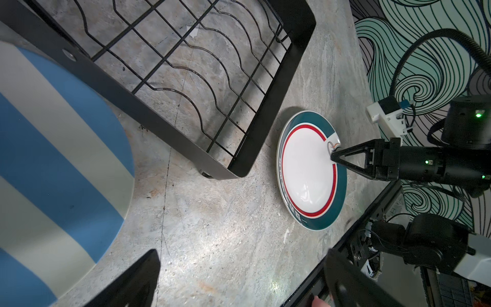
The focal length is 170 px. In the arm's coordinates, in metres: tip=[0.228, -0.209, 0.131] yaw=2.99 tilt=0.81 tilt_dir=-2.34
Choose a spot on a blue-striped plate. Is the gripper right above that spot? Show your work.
Blue-striped plate: pixel (53, 159)
Spot straight below the gripper: (183, 221)
Offset right in the picture ≈ -0.112 m
Offset up in the picture ≈ 0.057 m
Picture right, in the arm's axes = (cos(yaw), sin(yaw)) = (cos(2.99), sin(2.99)) = (-0.989, 0.151)
Picture up, in the arm's axes = (-sin(yaw), cos(yaw)) = (-0.151, -0.989)
Move = offset right · picture right + offset up · picture up = -0.112 · (-0.989, 0.151) + 0.057 · (-0.151, -0.989) = (0.102, -0.073) m
Target = tip + move = (0.228, -0.209) + (0.102, -0.073) = (0.330, -0.282) m
Distance to move = √(0.102² + (-0.073)²) = 0.125 m
Lined up (within 0.02 m)? 0.125 ≥ 0.02, so no
